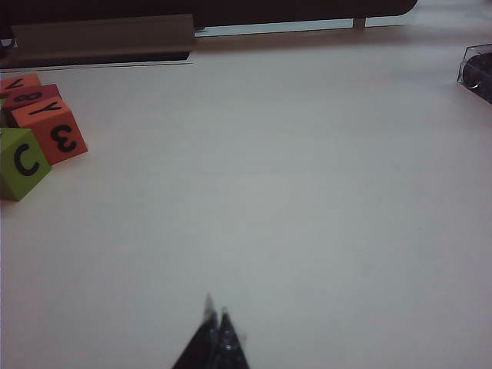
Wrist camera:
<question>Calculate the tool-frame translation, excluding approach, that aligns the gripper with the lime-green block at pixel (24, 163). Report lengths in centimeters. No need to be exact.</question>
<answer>Shift 21 centimeters left and 8 centimeters down.</answer>
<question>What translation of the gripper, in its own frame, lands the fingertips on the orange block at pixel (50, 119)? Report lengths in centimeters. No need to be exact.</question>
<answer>You'd move 20 centimeters left, 5 centimeters down and 27 centimeters forward.</answer>
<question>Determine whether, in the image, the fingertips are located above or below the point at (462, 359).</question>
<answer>In the image, the fingertips are above the point at (462, 359).</answer>
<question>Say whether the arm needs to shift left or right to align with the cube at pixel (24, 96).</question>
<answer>Should be left.</answer>
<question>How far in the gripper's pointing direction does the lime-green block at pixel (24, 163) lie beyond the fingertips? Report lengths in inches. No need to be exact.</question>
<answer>Estimated 9 inches.</answer>
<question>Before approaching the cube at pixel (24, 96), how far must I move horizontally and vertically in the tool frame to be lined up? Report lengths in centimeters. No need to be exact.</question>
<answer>The in-plane displacement from the gripper axis to the cube at pixel (24, 96) amounts to 26 centimeters left and 4 centimeters down.</answer>
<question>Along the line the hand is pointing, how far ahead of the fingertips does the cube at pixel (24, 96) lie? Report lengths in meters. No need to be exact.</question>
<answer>Close to 0.33 meters.</answer>
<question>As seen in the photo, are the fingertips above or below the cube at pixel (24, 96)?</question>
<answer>The fingertips appear below the cube at pixel (24, 96) in the photo.</answer>
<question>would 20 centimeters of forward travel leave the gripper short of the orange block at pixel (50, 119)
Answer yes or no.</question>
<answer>Yes</answer>
